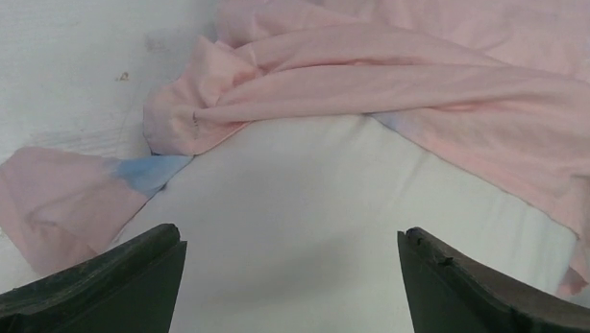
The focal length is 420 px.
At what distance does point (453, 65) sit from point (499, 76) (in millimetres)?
27

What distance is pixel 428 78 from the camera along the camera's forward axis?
23.4cm

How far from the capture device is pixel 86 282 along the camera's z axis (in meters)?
0.090

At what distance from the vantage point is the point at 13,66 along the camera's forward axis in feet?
1.035

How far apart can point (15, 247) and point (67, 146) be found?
0.271 feet

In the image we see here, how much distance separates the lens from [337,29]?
25.3 cm

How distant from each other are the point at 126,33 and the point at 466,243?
30.6 centimetres

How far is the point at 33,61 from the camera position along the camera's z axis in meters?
0.321

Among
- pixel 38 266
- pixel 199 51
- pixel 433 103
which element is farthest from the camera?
pixel 38 266

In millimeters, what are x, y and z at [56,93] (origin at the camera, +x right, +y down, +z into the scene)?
(-184, -56, 325)

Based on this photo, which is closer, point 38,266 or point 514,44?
point 514,44

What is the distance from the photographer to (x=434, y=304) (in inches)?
4.24

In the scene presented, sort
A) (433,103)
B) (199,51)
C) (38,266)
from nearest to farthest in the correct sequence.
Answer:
(433,103), (199,51), (38,266)

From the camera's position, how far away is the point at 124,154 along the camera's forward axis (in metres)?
0.341

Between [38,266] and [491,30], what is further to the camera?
[38,266]

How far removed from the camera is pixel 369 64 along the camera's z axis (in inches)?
9.61

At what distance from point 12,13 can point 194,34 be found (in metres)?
0.135

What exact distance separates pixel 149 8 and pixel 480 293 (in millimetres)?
358

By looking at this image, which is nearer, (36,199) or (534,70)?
(534,70)

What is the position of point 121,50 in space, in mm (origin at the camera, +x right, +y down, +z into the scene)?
(-142, -95, 348)

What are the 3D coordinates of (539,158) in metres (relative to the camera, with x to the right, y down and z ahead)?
(0.151, -0.005, 0.251)

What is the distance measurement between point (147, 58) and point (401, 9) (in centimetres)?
21.3

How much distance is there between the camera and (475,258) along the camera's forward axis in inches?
9.22
